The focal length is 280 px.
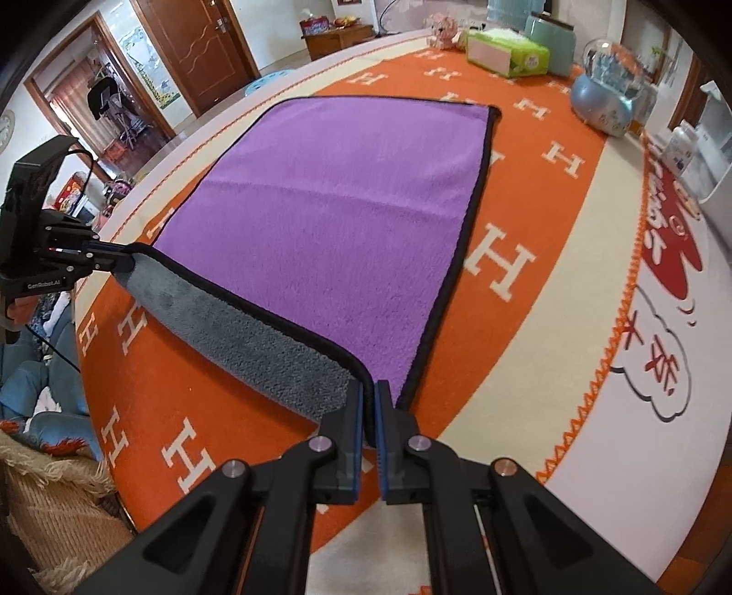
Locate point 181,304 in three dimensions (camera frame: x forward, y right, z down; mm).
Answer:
(179, -141, -8)

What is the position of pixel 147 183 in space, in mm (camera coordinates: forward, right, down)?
(306, -351, -210)

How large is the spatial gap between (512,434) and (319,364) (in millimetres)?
118

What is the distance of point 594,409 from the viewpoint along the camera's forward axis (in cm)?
13.0

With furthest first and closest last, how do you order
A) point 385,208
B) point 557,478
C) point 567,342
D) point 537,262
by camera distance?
point 385,208
point 537,262
point 567,342
point 557,478

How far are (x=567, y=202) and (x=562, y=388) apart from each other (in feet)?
0.531

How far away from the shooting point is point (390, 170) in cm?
21.2

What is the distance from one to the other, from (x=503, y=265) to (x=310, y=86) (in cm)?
39.7

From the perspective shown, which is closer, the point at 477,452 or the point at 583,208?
the point at 477,452

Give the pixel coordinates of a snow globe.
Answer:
[603,100]

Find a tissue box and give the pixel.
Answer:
[508,52]

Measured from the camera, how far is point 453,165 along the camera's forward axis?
0.205 m

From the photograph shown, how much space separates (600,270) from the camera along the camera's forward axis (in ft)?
0.528

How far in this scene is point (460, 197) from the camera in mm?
192

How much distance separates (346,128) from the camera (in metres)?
0.246

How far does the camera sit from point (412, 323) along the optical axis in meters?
0.164

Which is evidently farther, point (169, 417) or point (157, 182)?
point (157, 182)

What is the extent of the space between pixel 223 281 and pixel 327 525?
186 millimetres

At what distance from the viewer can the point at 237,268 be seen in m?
0.198

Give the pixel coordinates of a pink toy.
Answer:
(441, 30)
